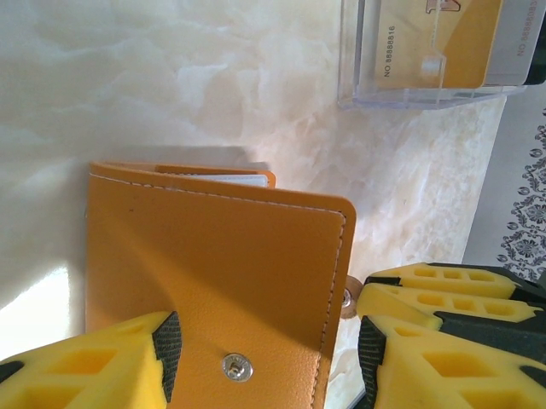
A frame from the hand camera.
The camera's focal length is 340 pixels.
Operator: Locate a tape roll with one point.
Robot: No tape roll in view, so I can't say.
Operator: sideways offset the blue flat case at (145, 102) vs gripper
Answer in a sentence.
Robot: I can't find the blue flat case in this picture.
Operator: in the cam frame, jaws up or down toward the orange-yellow credit card at (448, 38)
Tell me briefly.
Robot: Needs to go up.
